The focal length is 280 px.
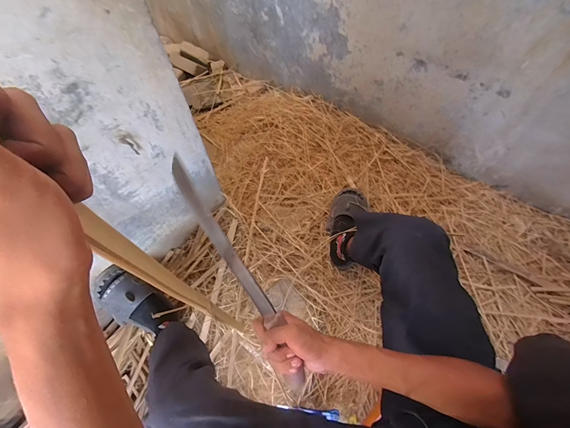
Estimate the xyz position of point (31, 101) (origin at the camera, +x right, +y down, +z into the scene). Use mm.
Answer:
(-137, -61, 149)

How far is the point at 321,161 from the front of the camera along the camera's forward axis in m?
1.150

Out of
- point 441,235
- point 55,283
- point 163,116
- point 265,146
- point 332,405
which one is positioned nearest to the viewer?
point 55,283

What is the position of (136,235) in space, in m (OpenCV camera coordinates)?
(-0.436, 0.064, 0.810)

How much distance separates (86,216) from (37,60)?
41.1 centimetres

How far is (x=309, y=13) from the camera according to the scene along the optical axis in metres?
1.055

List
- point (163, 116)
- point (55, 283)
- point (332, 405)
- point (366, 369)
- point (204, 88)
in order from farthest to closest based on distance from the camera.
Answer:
point (204, 88) > point (332, 405) > point (163, 116) > point (366, 369) > point (55, 283)

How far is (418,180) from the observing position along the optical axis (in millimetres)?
1104

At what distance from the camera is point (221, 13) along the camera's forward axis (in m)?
1.317

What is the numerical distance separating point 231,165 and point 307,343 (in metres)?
0.965

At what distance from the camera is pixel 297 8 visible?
3.509 ft

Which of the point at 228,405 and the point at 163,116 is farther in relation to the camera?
the point at 163,116

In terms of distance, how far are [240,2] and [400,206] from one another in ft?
3.596

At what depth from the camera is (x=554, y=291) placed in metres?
0.888

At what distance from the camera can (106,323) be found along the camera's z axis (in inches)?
34.26

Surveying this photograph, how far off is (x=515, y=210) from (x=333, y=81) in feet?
2.921

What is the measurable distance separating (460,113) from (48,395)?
1206mm

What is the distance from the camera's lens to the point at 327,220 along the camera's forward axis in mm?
1023

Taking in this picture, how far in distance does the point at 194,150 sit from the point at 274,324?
0.588m

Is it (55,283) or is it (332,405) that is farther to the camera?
(332,405)

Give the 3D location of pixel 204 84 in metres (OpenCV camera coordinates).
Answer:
(-0.433, -0.693, 1.472)

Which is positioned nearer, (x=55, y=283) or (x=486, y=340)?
(x=55, y=283)

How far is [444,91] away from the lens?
3.135 feet
